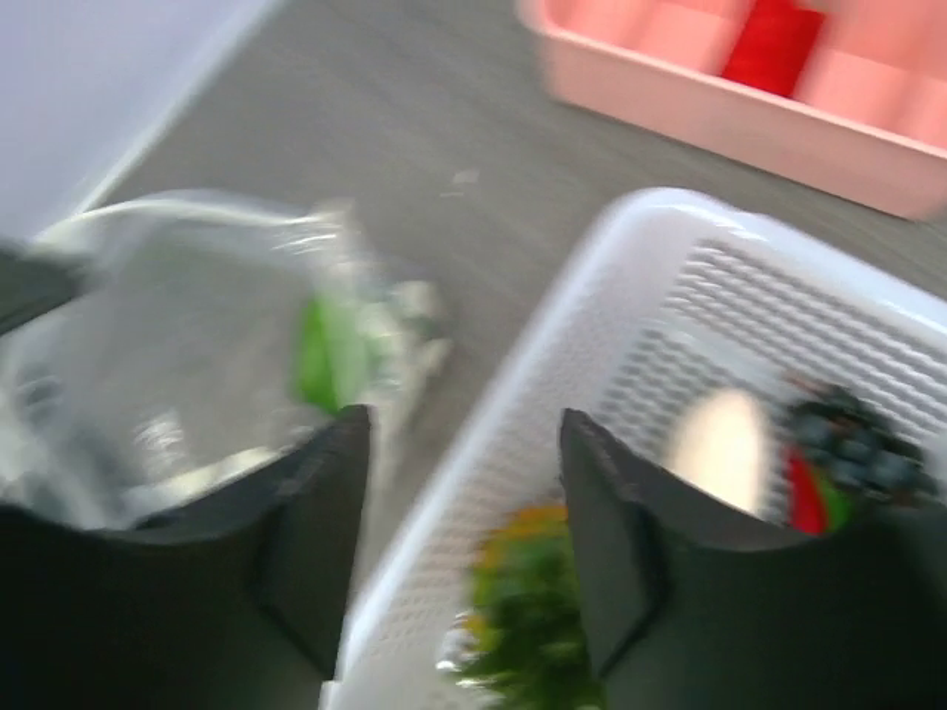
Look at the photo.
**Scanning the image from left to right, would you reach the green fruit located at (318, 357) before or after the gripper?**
Before

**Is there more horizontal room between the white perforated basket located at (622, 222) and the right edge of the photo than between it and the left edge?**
No

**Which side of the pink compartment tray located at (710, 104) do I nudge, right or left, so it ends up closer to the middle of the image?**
Right

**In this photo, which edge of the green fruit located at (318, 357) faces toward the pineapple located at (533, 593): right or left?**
Right

